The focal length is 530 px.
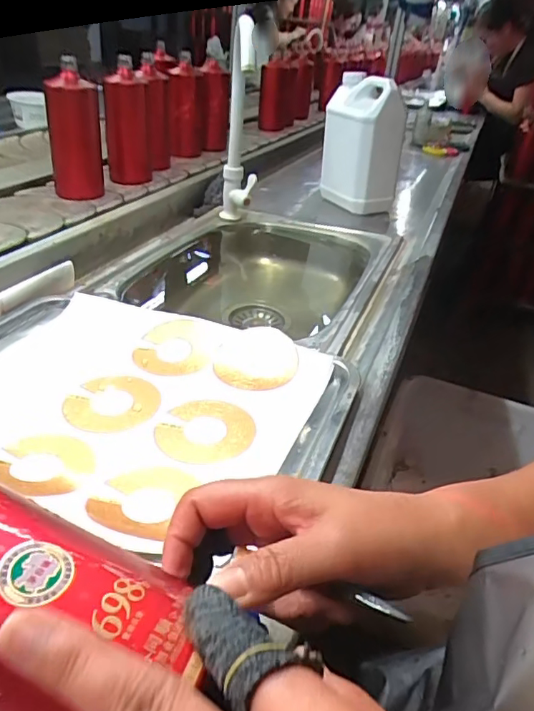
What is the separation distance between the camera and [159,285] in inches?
91.07

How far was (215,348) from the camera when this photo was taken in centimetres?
54.9

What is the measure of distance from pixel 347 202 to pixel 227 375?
655 mm

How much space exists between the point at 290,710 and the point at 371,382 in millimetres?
395

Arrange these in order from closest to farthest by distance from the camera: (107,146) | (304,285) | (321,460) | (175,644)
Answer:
(175,644)
(321,460)
(304,285)
(107,146)

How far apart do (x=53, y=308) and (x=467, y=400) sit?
3.325 ft

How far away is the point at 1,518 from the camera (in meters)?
0.21

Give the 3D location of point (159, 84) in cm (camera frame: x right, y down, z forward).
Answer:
(-22.8, -57.3, 112.8)

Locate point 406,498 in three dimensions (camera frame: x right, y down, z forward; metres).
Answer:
(0.069, 0.071, 0.263)

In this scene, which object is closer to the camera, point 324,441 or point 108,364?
point 324,441

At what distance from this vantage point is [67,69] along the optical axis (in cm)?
90.8

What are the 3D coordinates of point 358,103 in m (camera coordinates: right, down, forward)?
(0.165, -0.454, 0.959)

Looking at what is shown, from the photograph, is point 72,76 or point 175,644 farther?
point 72,76

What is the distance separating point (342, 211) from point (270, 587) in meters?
0.92

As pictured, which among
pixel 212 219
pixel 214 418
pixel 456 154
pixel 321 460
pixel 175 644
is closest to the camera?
pixel 175 644

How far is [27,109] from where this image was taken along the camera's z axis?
1.60 metres

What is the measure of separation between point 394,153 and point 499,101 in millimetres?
1754

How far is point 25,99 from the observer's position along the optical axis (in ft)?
5.32

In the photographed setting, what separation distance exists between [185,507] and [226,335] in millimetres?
309

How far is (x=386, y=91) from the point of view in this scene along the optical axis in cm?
91.5

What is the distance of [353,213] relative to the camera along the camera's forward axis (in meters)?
1.03

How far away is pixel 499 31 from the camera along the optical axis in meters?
2.36

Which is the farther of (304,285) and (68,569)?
(304,285)
